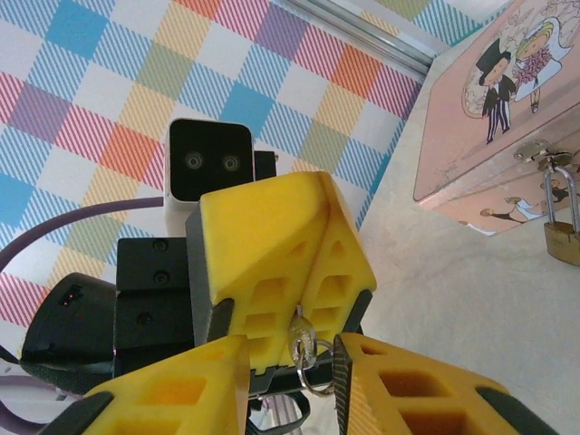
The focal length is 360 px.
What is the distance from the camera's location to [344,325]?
0.113 m

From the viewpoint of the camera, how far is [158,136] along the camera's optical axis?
695 mm

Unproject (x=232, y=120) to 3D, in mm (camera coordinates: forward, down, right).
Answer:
(714, -198, -107)

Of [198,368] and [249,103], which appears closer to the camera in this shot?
[198,368]

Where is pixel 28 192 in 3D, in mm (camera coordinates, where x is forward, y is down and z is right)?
(671, -50, -489)

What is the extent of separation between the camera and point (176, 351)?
0.436 feet

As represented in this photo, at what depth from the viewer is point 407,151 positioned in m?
0.624

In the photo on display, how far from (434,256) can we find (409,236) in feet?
0.256

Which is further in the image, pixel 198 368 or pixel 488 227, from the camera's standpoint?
pixel 488 227

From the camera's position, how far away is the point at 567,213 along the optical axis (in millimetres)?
283

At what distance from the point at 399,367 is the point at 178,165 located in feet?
0.437

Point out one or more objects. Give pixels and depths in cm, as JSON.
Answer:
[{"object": "clasp", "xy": [535, 152], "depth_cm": 24.3}, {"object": "small silver key", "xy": [300, 337], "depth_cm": 10.1}, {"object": "pink box", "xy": [480, 118], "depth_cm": 29.8}]

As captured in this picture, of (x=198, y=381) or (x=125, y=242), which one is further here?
(x=125, y=242)

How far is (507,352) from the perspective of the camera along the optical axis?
28.2 cm

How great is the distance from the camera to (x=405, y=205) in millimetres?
549

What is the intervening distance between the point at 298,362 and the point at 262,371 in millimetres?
16

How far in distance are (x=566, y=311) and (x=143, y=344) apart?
28.2 centimetres

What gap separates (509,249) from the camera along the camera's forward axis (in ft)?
1.057
